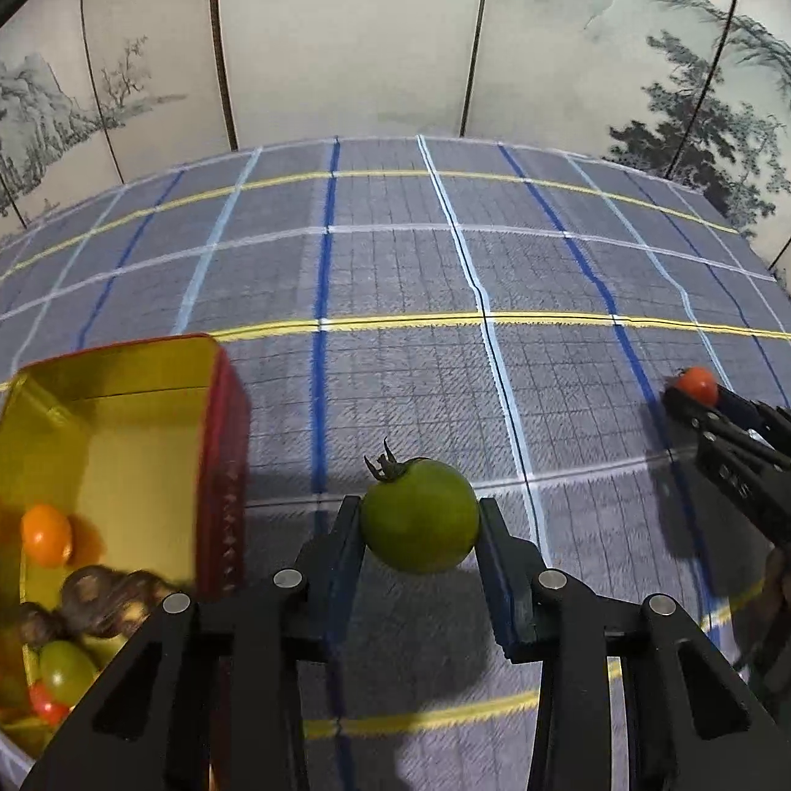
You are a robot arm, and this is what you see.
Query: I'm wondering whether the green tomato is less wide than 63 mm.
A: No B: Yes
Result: B
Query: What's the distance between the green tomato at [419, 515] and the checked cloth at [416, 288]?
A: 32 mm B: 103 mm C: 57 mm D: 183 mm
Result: D
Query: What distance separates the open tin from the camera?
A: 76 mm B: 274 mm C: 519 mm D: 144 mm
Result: D
